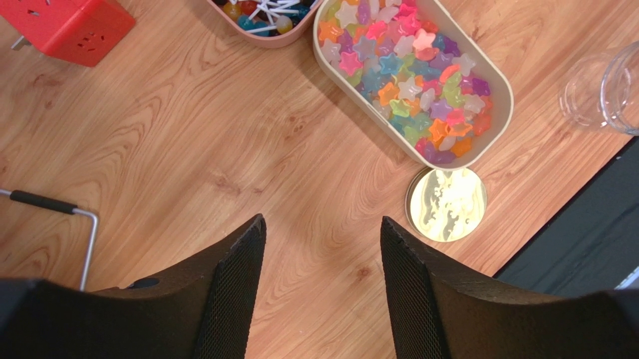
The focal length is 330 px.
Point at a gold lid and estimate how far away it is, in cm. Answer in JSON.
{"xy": [447, 193], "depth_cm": 32.9}
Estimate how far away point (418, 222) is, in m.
0.332
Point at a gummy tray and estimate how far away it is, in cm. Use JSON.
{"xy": [491, 73], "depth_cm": 28.5}
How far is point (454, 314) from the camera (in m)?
0.064
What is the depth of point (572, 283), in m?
0.370
